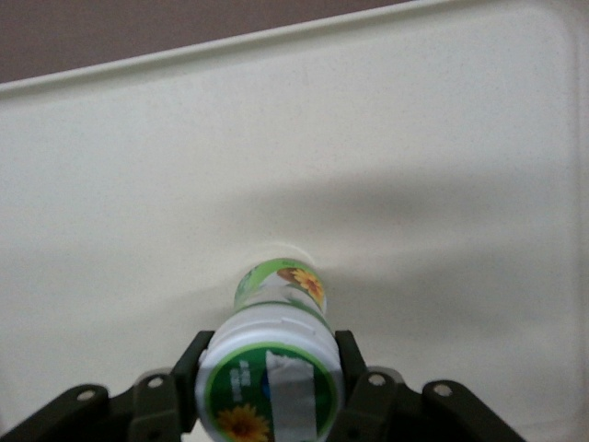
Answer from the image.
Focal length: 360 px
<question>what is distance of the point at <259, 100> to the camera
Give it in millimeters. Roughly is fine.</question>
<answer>183 mm</answer>
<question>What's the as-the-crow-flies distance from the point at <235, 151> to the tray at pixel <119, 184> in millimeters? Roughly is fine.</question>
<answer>66 mm</answer>
